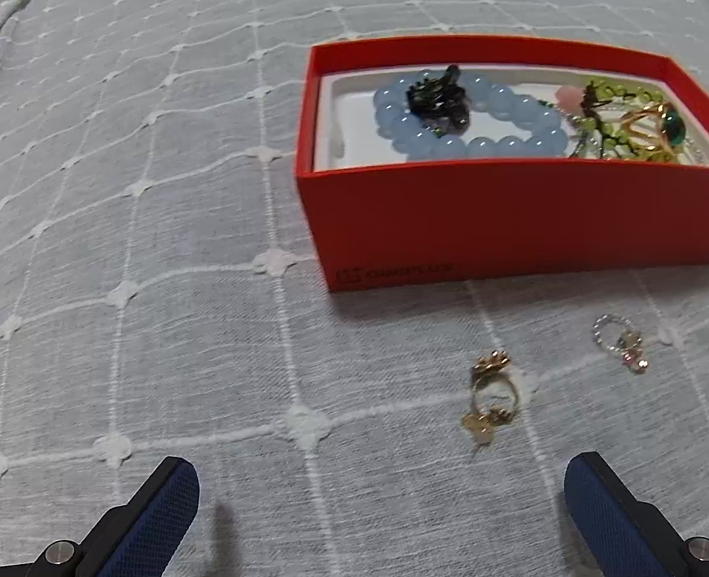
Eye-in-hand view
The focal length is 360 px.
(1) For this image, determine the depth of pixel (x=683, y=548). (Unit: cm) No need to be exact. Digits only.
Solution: 5
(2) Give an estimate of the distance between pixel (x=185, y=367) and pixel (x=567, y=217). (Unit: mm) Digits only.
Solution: 143
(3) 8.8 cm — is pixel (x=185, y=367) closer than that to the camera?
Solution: nope
